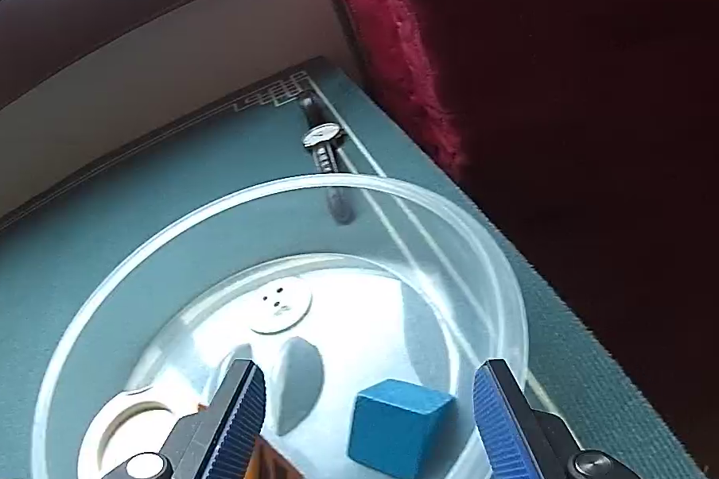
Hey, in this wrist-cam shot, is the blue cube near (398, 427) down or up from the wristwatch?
down
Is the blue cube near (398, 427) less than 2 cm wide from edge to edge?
no
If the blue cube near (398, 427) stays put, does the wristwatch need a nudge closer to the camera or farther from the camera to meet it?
closer
